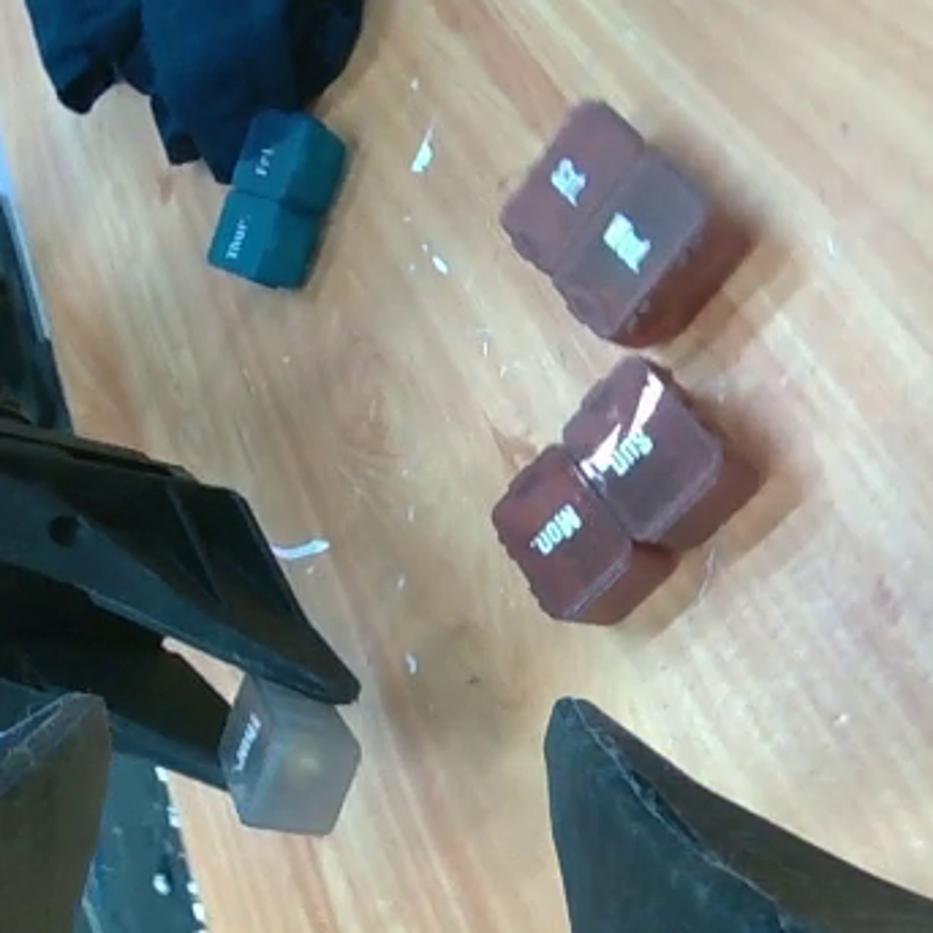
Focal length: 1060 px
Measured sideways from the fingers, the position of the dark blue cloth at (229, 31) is 4.2 centimeters left.
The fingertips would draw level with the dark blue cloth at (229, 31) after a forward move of 30.0 centimeters.
